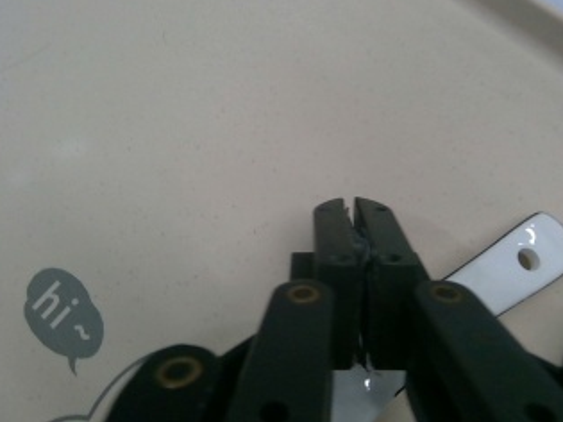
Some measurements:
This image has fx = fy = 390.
What's the camera depth reading for the white spoon at x=524, y=260?
=> around 10.9 centimetres
Distance of the spot at x=487, y=256 from the lens?
=> around 10.9 centimetres
distance camera the spot at x=33, y=245
=> around 13.1 centimetres
How far is the spot at x=149, y=229 from where the picture was taken?
=> around 12.8 centimetres
Tell me how far into the scene the spot at x=286, y=160 sits, measured from the camera.
=> around 12.9 centimetres
How much distance separates the camera from the spot at x=326, y=204?
=> around 11.4 centimetres
